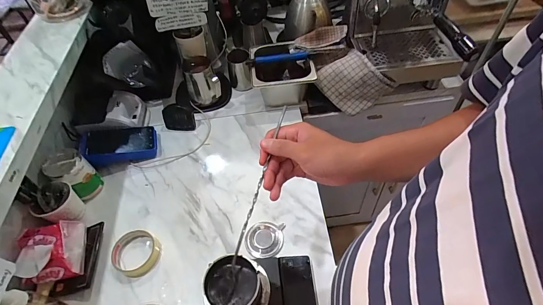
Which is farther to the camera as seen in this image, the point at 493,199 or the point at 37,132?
the point at 37,132

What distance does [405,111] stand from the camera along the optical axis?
0.858m

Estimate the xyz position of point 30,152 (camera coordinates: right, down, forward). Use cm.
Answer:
(-37.6, 0.0, 48.5)

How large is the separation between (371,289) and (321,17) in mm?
690

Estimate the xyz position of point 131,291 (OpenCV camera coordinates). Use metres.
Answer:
(-0.257, 0.257, 0.572)

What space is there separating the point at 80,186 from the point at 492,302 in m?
0.729

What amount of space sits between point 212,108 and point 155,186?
0.255 m

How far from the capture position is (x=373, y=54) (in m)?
0.772

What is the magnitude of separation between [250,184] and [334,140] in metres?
0.332

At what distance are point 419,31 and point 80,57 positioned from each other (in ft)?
2.713

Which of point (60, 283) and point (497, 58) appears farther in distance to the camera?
point (60, 283)

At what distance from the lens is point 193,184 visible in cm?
70.0

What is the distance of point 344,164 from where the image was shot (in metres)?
0.376

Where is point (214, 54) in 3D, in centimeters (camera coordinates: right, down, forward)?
(-16.4, -28.5, 89.9)

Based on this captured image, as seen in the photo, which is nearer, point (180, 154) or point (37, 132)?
point (37, 132)

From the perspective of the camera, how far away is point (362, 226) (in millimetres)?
1477

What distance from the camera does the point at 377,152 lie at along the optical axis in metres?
0.386

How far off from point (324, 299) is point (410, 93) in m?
0.567

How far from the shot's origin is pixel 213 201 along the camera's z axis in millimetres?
670

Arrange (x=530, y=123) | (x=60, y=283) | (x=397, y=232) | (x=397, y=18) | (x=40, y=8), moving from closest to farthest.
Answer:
(x=530, y=123), (x=397, y=232), (x=60, y=283), (x=40, y=8), (x=397, y=18)

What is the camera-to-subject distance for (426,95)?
32.83 inches

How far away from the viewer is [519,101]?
0.209 m

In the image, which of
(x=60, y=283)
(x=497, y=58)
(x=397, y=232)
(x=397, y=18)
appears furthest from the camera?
(x=397, y=18)
